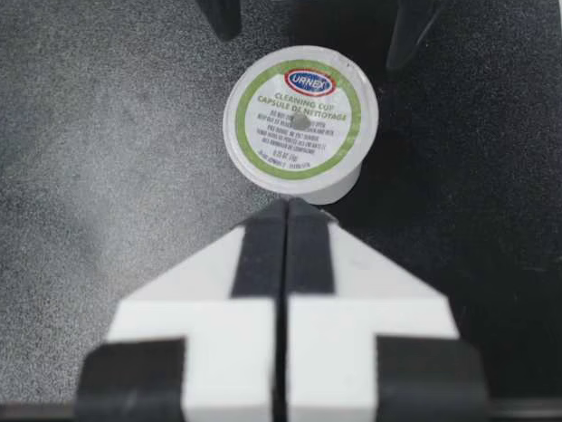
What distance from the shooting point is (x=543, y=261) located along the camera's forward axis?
0.624ft

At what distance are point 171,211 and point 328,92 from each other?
78mm

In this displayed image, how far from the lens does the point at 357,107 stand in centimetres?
17.3

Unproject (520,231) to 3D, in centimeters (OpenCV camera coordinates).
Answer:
(8.1, 0.7, 19.4)

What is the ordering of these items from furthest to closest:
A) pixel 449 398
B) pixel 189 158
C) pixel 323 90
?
pixel 189 158, pixel 323 90, pixel 449 398

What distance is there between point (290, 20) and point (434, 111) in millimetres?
67

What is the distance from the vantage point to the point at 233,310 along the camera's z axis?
7.1 cm

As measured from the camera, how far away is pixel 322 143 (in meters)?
0.173

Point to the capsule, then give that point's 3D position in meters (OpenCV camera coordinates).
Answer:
(300, 122), at (0.006, -0.027, 0.175)

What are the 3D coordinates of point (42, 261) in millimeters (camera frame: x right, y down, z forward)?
(-92, 19, 222)

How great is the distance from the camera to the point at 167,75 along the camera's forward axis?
230mm

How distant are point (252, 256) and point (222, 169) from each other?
0.133 meters

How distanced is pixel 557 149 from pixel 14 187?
0.205 m

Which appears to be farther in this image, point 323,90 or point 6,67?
point 6,67

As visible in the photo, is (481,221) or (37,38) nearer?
(481,221)

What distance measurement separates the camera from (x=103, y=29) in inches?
9.48

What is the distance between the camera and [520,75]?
0.208 meters

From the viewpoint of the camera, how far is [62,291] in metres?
0.218
